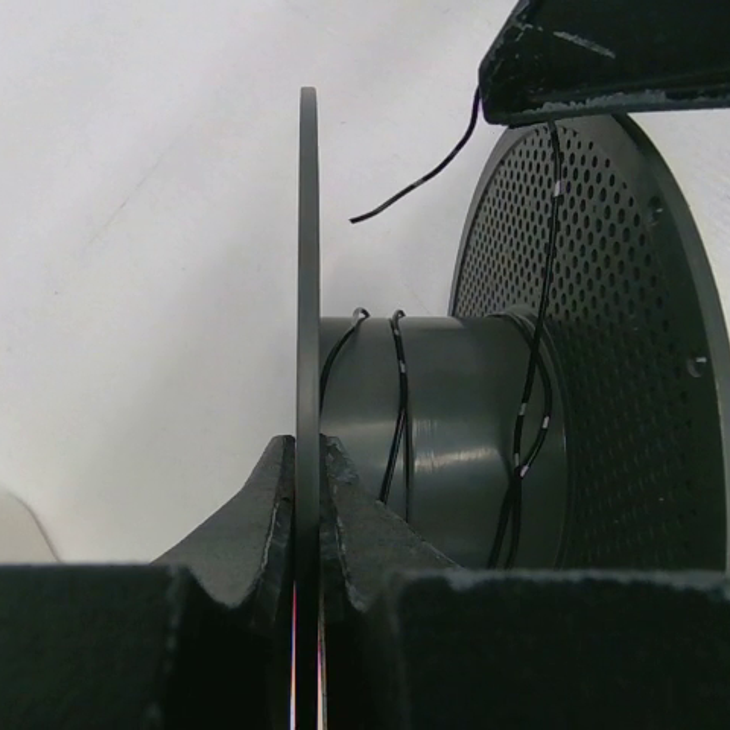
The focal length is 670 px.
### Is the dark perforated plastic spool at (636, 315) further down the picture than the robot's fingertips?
No.

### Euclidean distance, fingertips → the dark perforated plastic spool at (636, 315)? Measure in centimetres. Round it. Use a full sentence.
Measured from the fingertips, the dark perforated plastic spool at (636, 315) is 8 cm away.

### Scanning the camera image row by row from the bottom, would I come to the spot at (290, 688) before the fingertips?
Yes.

